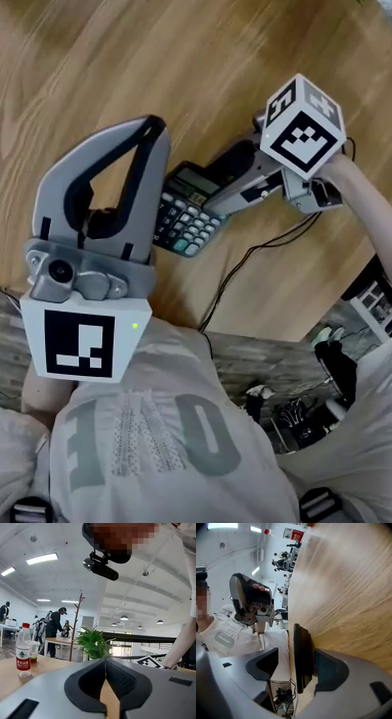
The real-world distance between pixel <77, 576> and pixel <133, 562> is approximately 2.91 meters.
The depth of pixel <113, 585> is 3.98 meters.
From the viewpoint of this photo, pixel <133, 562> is 2.28 meters away.
